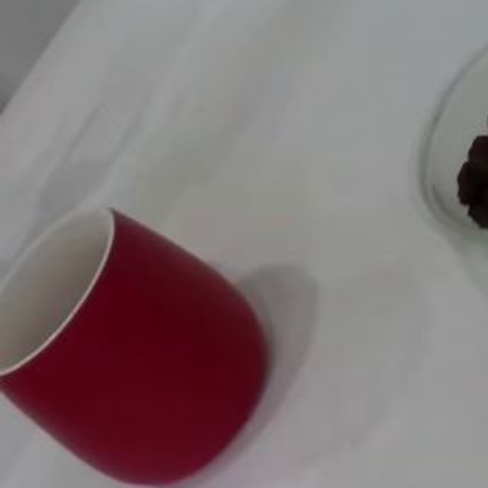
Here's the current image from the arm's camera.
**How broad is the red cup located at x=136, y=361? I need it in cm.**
10.4 centimetres

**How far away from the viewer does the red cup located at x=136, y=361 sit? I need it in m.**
0.343 metres

